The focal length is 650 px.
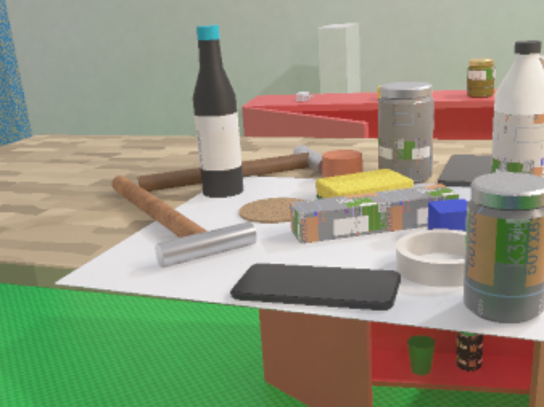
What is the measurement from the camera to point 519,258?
505mm

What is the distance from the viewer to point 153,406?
6.542 feet

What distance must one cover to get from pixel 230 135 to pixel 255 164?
4.63 inches

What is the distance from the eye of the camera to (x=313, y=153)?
41.01 inches

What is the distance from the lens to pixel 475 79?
1.70 meters

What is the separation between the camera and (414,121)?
0.90m

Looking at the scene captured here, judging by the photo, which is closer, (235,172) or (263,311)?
(235,172)

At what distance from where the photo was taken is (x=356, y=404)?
5.760 ft

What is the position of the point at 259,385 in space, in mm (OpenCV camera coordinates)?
(-39, 581, 2060)

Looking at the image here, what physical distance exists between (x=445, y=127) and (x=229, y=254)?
52.76 inches

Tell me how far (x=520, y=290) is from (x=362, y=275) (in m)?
0.16

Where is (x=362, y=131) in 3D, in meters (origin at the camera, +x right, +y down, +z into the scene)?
(0.208, -0.166, 1.497)

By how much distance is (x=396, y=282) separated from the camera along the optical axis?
603 mm

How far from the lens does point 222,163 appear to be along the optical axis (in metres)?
0.92

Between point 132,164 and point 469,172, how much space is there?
57.4 cm

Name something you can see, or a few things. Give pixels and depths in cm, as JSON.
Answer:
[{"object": "coaster", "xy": [267, 209], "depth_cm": 85.0}, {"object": "jar", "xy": [507, 246], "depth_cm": 50.4}]
